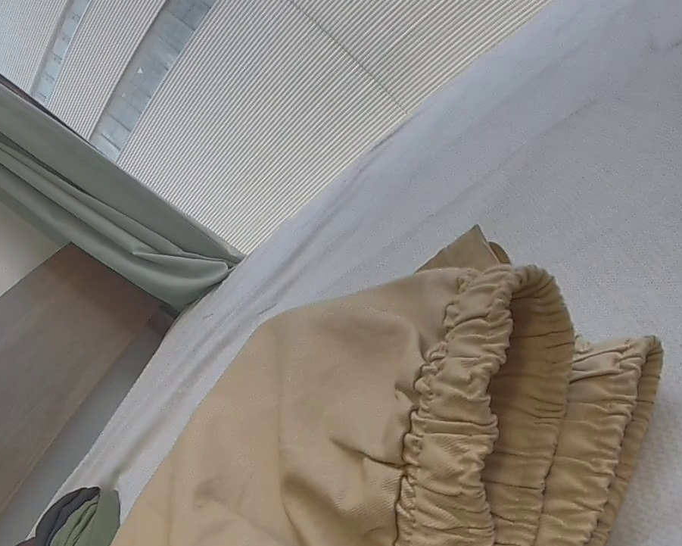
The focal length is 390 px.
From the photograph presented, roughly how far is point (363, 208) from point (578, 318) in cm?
40.4

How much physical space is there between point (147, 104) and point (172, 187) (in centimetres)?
26.4

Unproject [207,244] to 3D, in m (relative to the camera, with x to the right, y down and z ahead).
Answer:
(-0.393, -0.095, 1.162)

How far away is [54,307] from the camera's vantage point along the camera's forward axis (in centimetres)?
96.2

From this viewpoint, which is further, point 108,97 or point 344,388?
point 108,97

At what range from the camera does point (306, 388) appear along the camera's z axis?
0.522 ft

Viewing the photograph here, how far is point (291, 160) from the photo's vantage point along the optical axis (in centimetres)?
114.5

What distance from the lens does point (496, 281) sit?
12.1cm

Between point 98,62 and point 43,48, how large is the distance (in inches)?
9.00

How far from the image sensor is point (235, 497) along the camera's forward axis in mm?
133

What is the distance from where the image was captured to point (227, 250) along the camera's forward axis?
1183mm

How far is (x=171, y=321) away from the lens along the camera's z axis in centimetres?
127.1

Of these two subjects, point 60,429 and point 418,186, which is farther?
point 60,429

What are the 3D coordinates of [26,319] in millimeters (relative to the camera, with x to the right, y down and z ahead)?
(-864, 80, 869)

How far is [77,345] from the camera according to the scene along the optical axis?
37.07 inches

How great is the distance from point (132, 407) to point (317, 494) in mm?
736

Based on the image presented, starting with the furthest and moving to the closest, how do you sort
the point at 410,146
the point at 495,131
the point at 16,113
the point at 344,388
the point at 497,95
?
1. the point at 16,113
2. the point at 410,146
3. the point at 497,95
4. the point at 495,131
5. the point at 344,388

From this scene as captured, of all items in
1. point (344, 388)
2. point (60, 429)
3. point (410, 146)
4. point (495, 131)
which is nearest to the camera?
point (344, 388)

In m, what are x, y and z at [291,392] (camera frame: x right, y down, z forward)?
(-0.021, 0.051, 0.165)

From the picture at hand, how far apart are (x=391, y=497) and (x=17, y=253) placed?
138.0 centimetres

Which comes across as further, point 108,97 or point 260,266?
point 108,97

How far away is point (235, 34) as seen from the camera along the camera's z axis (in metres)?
1.007

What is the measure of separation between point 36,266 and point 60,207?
20.2 centimetres
